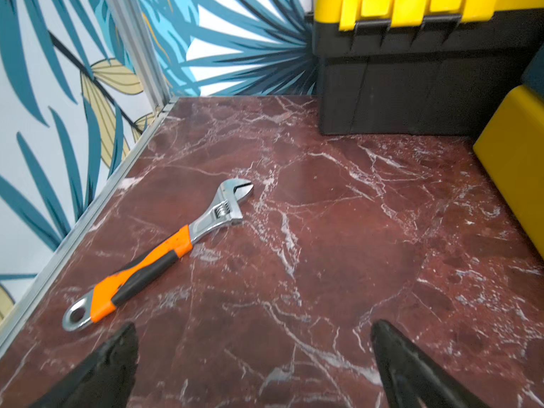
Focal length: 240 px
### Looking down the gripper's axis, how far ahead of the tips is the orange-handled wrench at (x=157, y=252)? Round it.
~0.12 metres

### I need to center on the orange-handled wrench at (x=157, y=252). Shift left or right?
left

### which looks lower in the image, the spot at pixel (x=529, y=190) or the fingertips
the fingertips

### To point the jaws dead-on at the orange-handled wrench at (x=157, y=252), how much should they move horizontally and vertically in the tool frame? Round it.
0.09 metres left, 0.06 metres down

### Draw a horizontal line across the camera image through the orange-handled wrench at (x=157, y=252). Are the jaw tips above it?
no

